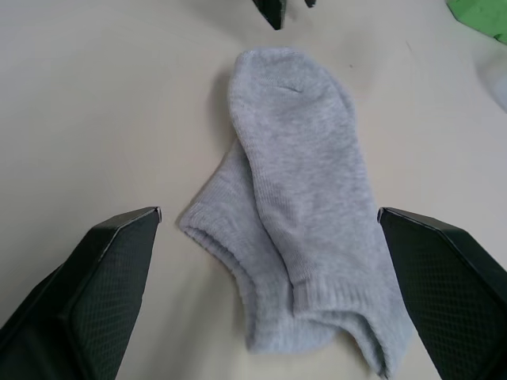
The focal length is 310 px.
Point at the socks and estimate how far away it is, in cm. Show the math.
Location: (297, 206)
Endpoints: (236, 60), (315, 347)
Span in pixels = √((315 − 236)² + (347 − 60)²) = 298 px
Actual span ≈ 16.6 cm
Distance from the camera = focal length × actual span / span in pixels = 310 × 16.6 / 298 = 17.3 cm
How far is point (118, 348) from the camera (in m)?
0.07
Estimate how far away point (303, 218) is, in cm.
15.7
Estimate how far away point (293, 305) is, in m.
0.13
